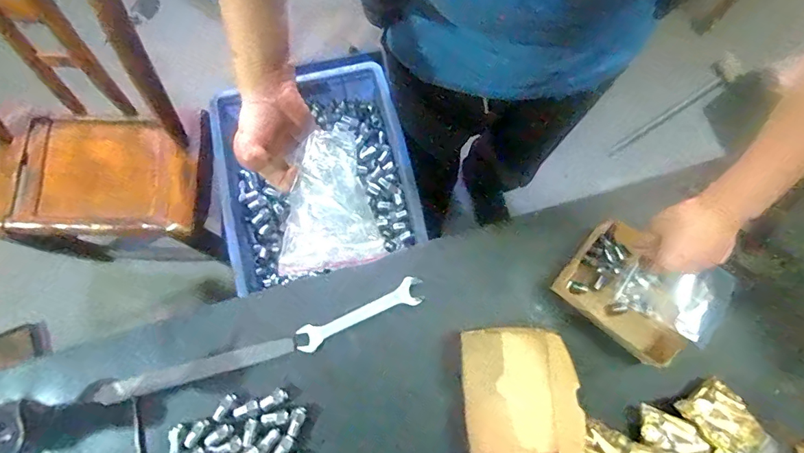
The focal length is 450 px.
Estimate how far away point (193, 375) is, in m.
0.583
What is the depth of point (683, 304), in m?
0.552
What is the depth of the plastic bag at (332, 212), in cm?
42.3
